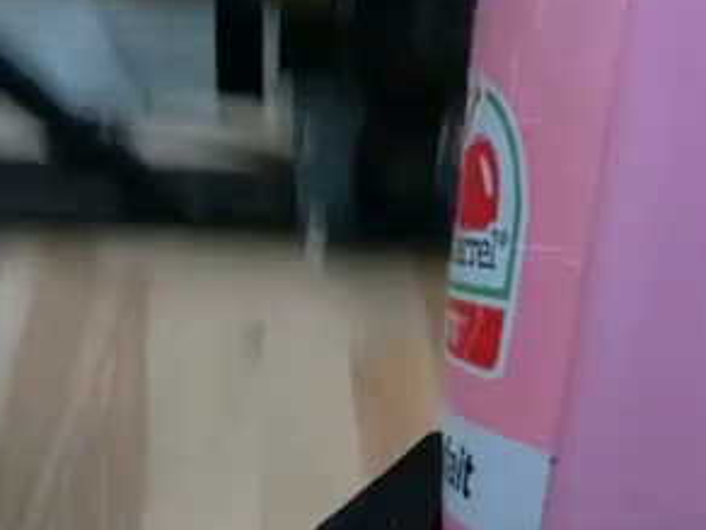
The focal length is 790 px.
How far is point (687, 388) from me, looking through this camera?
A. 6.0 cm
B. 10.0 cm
A.
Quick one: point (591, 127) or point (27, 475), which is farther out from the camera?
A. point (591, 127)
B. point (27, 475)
B.
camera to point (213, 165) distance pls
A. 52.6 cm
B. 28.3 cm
A.
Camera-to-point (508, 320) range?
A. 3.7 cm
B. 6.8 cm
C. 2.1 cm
B.
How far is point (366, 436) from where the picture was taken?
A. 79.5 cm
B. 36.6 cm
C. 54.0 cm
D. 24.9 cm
B.
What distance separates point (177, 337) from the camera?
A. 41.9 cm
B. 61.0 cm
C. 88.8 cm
A.
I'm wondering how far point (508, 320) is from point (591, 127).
1.8 cm
